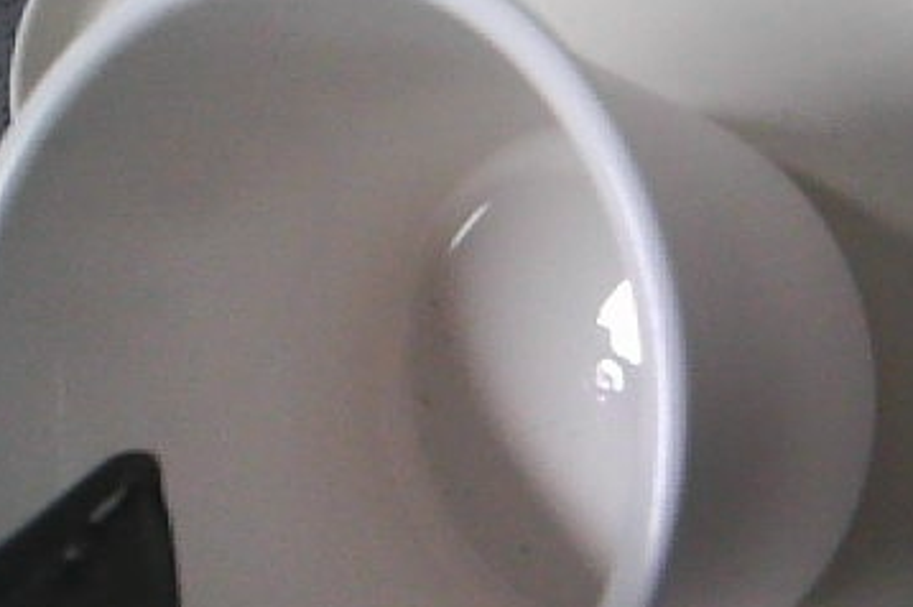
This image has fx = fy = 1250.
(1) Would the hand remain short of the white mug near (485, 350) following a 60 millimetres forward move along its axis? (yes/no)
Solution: Yes.
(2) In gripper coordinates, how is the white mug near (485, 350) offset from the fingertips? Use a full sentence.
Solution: The hand-frame displacement from the fingertips to the white mug near (485, 350) is 1.4 centimetres to the left, 2.9 centimetres down and 9.0 centimetres forward.
